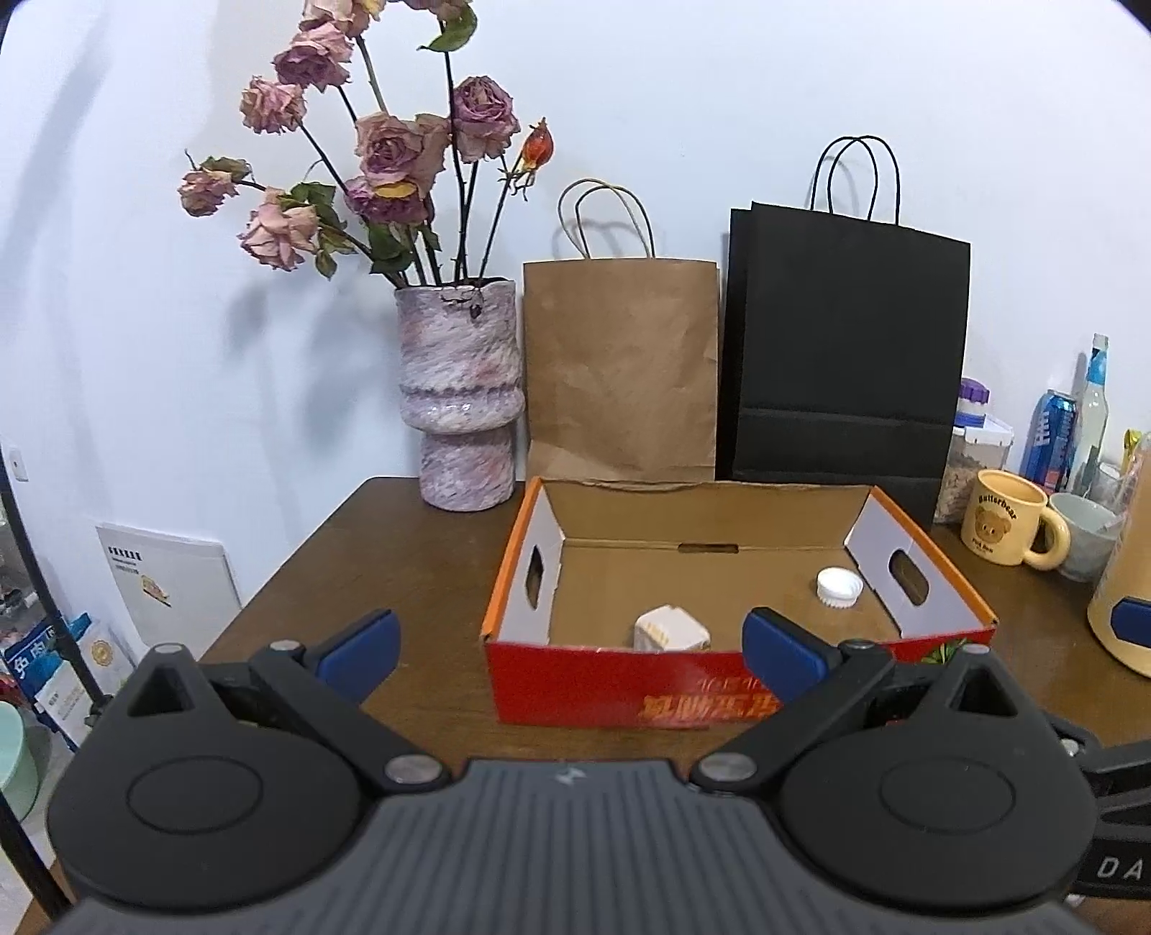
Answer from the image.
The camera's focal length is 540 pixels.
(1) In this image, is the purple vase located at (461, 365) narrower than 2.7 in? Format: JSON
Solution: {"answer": false}
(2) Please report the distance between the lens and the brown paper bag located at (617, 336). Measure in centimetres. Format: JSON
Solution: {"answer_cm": 54.0}
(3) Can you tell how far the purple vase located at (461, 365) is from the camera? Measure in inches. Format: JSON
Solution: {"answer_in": 19.8}
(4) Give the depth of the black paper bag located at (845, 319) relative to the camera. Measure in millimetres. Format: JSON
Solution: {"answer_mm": 459}
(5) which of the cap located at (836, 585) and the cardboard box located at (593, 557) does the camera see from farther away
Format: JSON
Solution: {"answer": "cardboard box"}
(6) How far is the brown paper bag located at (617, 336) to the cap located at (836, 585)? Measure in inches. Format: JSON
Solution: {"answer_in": 12.8}
